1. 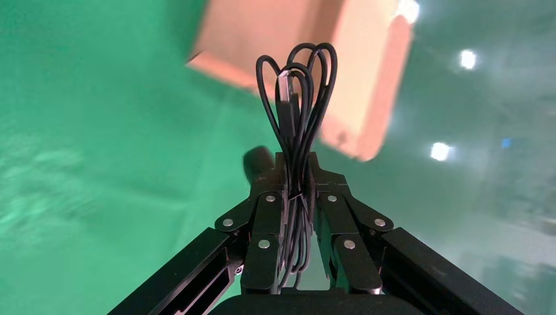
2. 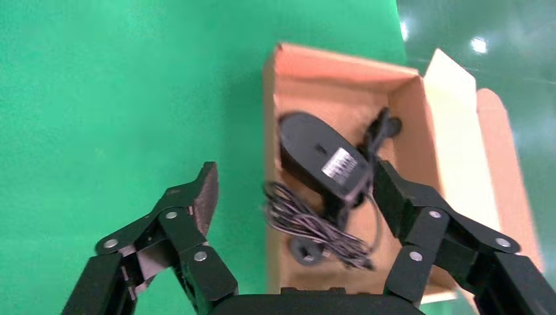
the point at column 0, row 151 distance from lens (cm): 22
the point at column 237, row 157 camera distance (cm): 28
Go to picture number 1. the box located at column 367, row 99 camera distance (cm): 51
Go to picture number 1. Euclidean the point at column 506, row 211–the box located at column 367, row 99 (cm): 71
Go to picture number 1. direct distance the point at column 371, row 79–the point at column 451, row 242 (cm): 51
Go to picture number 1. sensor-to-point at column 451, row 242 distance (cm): 73
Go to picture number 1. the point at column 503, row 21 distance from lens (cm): 73
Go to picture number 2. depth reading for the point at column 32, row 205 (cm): 21
